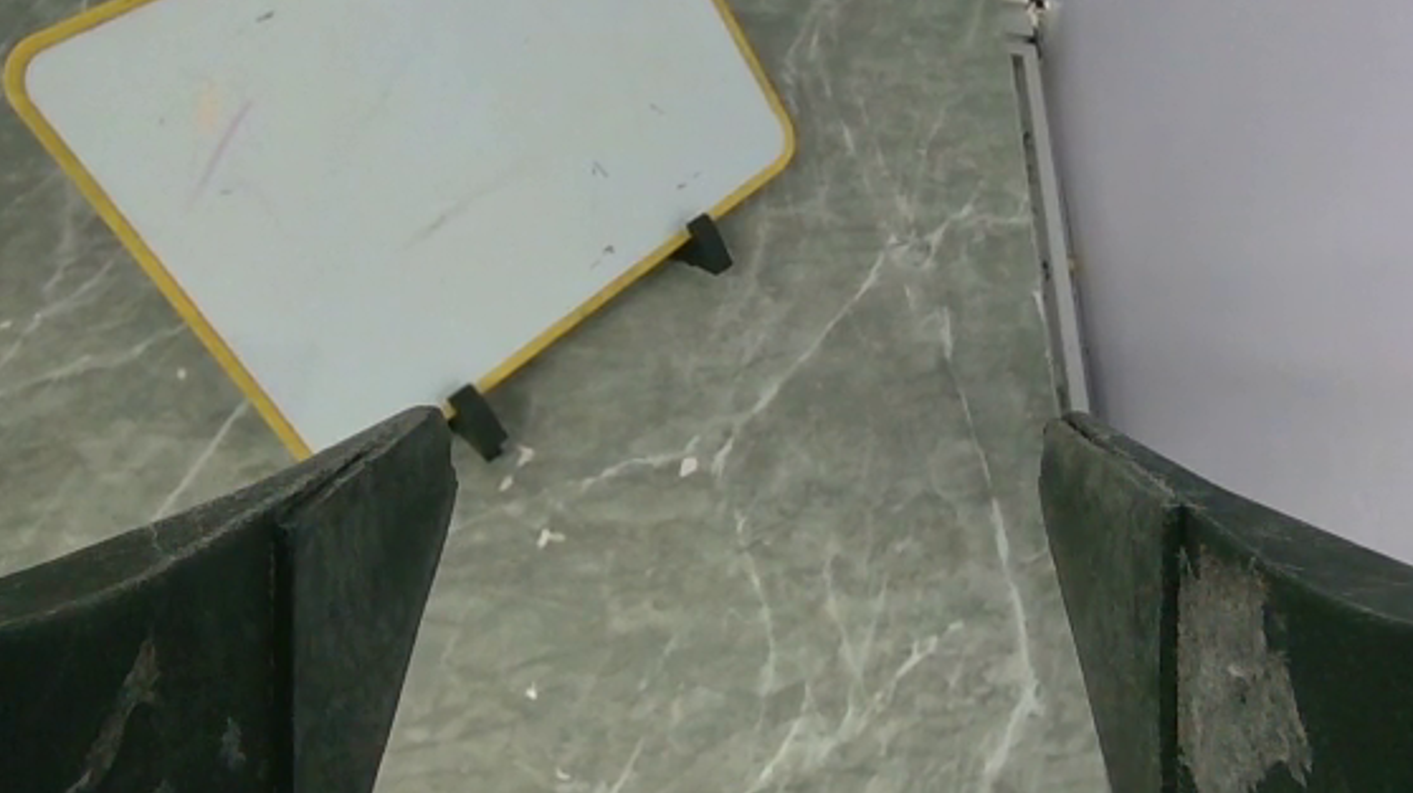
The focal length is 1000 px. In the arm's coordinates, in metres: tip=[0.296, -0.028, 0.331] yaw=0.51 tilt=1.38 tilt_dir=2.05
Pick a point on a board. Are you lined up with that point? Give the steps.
Board: at (406, 127)
Where the gripper would land if lowered vertically: (658, 700)
Error right in the picture ≈ -0.130 m
Error up in the picture ≈ 0.223 m
Picture right, in the arm's axes = (cos(yaw), sin(yaw)) = (cos(0.51), sin(0.51)) = (0.873, 0.488)
Picture up, in the arm's axes = (-sin(yaw), cos(yaw)) = (-0.488, 0.873)
Move = error right × picture right + error up × picture up = -0.130 × (0.873, 0.488) + 0.223 × (-0.488, 0.873) = (-0.222, 0.131) m
New position = tip + move = (0.296, -0.028) + (-0.222, 0.131) = (0.074, 0.103) m
Length of the move = √((-0.222)² + 0.131²) = 0.258 m
Lined up (within 0.02 m)? 0.258 ≥ 0.02, so no
